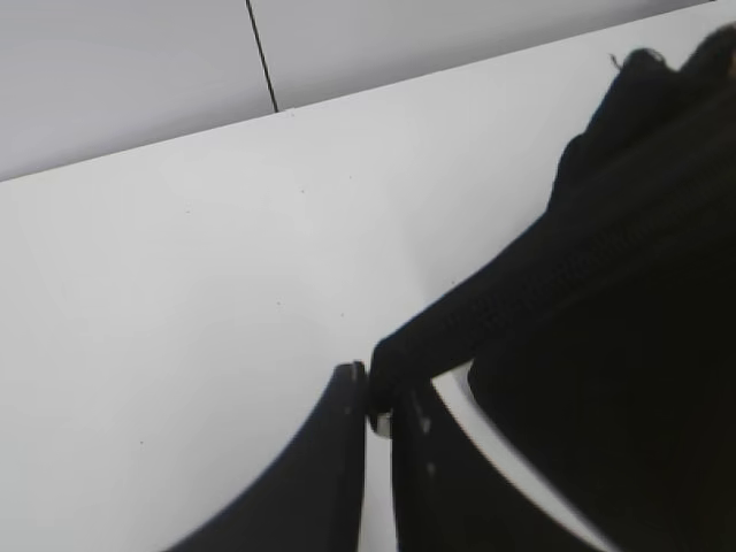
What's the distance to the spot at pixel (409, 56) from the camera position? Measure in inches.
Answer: approximately 18.1 in
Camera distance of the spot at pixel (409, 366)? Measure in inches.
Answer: approximately 4.2 in
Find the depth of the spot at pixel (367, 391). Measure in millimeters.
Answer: approximately 104 mm
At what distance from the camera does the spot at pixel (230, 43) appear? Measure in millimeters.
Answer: approximately 401 mm
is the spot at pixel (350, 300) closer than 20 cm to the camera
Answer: no
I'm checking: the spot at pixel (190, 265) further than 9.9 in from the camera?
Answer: yes
